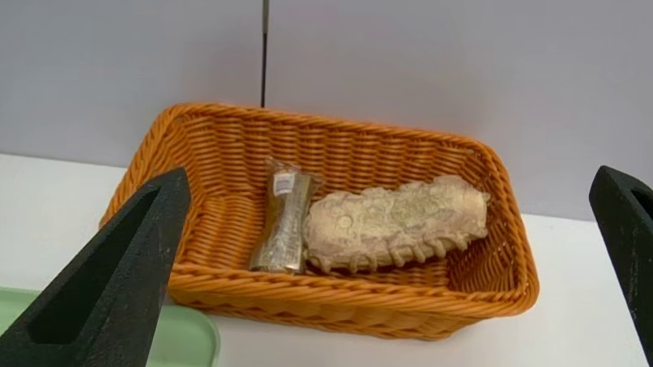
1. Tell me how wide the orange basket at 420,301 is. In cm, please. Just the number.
18.0
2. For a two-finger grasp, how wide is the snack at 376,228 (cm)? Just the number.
6.2
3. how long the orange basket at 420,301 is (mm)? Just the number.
295
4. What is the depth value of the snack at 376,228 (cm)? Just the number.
41.7
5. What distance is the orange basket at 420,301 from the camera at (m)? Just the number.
0.330
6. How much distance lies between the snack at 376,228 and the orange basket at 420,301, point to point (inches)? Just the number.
3.9
